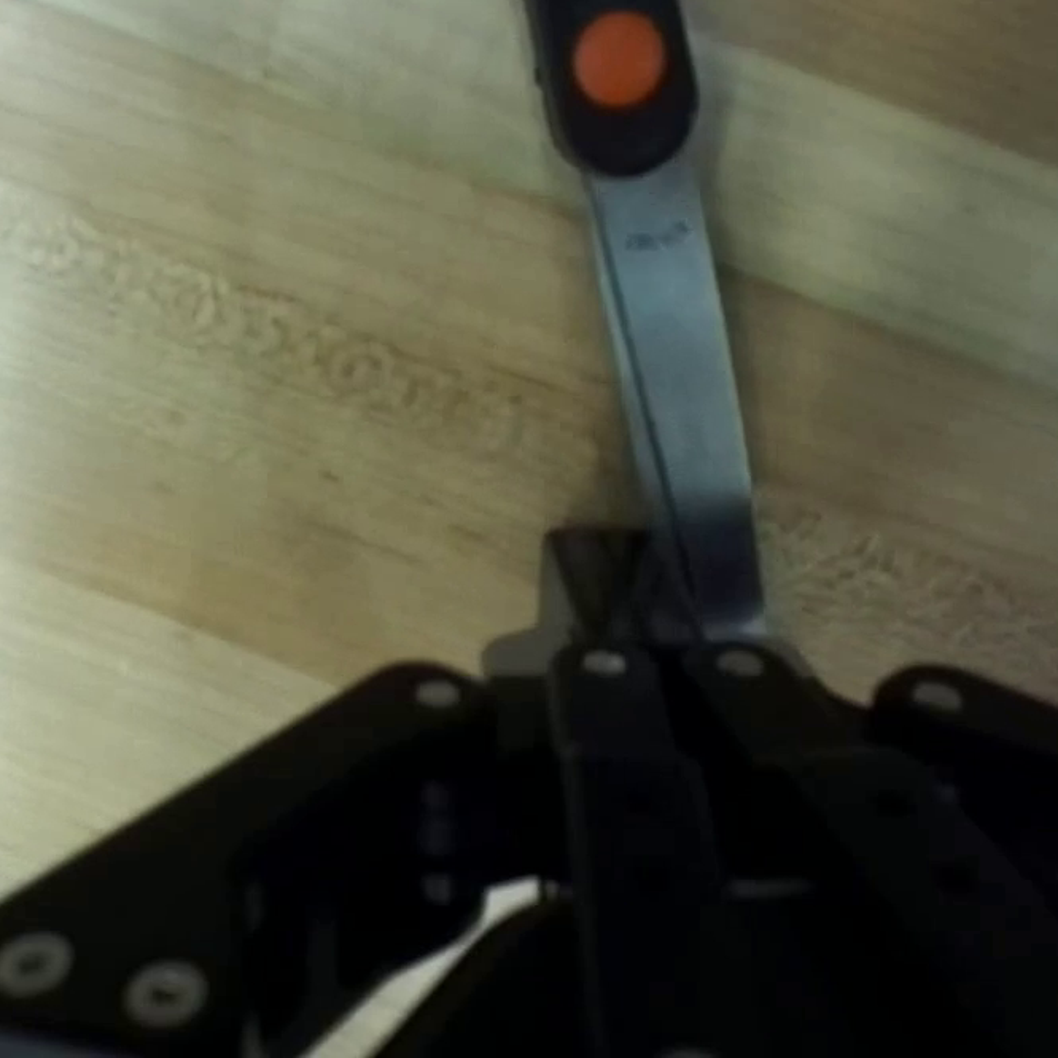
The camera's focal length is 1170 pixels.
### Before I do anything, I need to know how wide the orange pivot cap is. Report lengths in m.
Around 0.011 m

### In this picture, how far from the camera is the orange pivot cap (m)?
Around 0.144 m

